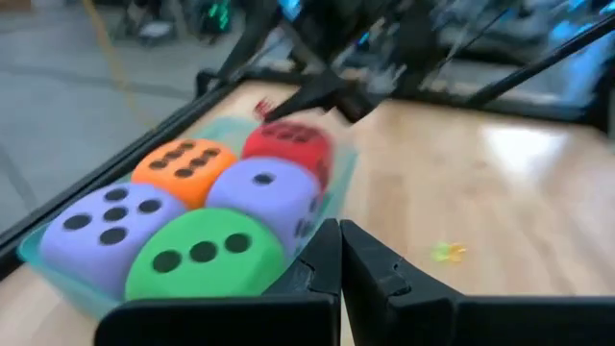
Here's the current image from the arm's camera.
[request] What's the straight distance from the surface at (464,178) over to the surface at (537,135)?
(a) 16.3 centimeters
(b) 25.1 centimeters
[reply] (b) 25.1 centimeters
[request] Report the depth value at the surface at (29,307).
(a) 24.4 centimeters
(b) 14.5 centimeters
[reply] (a) 24.4 centimeters
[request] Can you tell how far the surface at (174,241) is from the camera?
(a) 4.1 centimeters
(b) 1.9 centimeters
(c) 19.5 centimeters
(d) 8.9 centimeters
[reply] (c) 19.5 centimeters
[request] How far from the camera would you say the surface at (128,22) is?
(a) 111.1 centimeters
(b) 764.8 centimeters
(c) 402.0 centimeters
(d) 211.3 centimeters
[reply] (c) 402.0 centimeters
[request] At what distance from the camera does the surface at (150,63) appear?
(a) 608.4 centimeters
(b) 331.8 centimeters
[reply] (b) 331.8 centimeters
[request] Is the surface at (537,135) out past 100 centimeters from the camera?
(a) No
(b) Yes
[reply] (a) No
